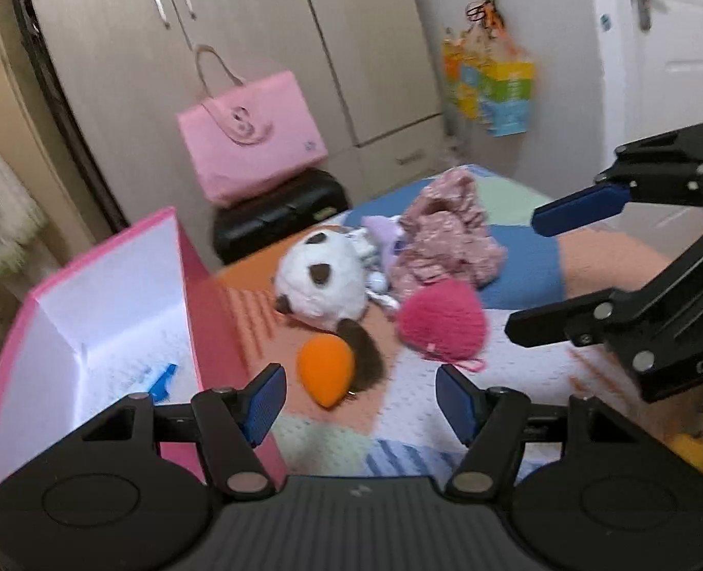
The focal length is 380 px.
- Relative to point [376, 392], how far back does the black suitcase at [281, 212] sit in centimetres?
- approximately 62.7 centimetres
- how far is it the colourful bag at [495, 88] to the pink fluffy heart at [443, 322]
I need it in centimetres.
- approximately 73.9 centimetres
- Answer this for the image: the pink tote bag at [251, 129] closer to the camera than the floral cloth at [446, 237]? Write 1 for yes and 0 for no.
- 0
